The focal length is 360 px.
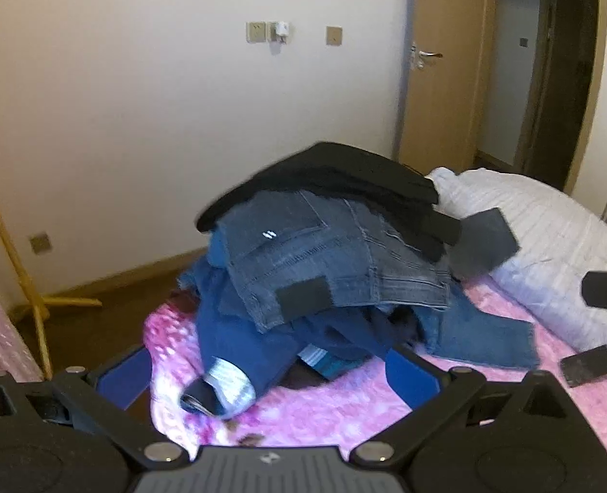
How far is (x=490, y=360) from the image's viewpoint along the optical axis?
0.695 meters

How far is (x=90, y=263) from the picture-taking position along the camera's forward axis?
1395 millimetres

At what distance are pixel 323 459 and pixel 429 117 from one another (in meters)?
2.179

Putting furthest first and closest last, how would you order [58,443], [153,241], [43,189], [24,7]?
[153,241]
[43,189]
[24,7]
[58,443]

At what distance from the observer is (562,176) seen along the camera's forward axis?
2970 mm

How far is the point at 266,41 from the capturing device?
1349mm

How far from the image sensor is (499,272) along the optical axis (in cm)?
85.7

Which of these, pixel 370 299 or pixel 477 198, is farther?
pixel 477 198

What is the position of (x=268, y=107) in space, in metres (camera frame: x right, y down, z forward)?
(-0.147, -0.616, 1.518)

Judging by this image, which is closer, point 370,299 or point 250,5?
point 370,299

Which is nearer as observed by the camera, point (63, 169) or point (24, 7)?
point (24, 7)

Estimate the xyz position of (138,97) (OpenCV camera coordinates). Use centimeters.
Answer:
(-60.9, -57.3, 118.4)

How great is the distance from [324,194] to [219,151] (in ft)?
3.424

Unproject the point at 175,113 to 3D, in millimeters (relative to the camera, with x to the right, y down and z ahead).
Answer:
(-495, -533, 1308)

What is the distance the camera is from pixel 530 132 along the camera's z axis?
115.29 inches

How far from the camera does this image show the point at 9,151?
3.162 feet

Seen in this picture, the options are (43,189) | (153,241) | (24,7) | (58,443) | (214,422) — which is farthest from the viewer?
(153,241)

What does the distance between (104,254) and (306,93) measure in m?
1.167

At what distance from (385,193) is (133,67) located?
1078 mm

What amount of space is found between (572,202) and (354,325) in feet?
3.935

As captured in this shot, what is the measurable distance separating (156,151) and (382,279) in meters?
1.154

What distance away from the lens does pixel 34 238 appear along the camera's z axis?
1175mm

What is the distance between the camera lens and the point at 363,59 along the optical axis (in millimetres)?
1648
